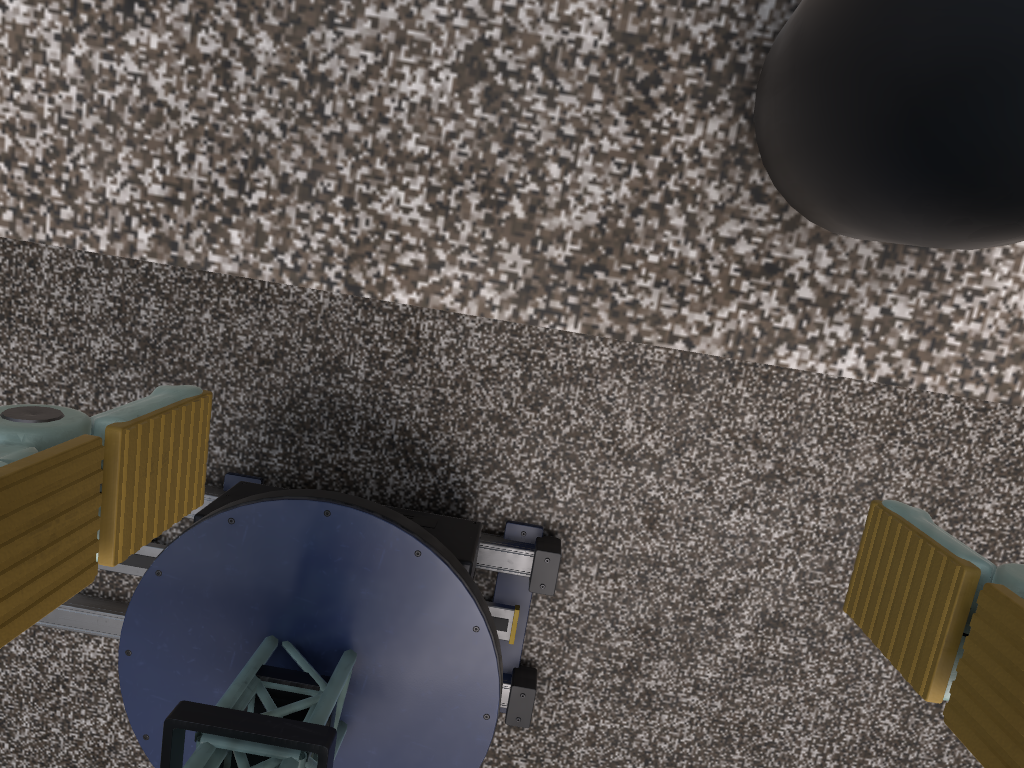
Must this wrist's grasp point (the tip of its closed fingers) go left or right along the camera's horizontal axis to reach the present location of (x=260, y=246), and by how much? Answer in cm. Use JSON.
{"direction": "left", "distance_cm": 10.4}

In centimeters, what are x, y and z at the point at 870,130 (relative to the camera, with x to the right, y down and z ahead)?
(8.9, -6.3, 18.2)

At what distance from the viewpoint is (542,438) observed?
1.117 m

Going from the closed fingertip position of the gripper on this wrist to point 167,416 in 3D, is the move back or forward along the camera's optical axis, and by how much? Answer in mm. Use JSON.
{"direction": "back", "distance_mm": 27}

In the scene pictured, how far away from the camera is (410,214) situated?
0.281m

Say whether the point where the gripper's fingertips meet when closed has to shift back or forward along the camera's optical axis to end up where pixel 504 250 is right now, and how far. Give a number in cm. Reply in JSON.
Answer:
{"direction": "forward", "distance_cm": 8.4}

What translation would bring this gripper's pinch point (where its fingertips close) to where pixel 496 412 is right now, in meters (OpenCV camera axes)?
(-0.029, 0.012, 0.916)

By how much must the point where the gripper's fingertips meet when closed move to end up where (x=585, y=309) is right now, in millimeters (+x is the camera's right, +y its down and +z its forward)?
(23, -60, 86)

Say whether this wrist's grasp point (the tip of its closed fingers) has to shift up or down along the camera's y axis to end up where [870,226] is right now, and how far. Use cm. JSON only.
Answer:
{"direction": "up", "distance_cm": 7.9}

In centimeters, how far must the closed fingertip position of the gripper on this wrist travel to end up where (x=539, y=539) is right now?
94.9

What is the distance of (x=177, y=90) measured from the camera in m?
0.277

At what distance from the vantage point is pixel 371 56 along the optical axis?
271 millimetres

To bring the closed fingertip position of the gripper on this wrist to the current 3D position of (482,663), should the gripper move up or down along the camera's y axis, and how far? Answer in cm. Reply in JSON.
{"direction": "down", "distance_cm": 31.5}

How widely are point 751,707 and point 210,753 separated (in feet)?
2.756

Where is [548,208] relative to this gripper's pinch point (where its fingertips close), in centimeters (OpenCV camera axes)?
(0.9, -9.8, 8.0)

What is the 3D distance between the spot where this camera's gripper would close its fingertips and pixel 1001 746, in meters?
0.112

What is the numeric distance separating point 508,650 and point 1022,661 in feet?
3.636

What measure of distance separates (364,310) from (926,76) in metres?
0.988

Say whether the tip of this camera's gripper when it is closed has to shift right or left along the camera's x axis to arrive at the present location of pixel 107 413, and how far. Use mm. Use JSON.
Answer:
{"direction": "left", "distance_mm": 95}

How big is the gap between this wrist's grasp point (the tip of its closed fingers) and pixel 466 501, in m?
0.959
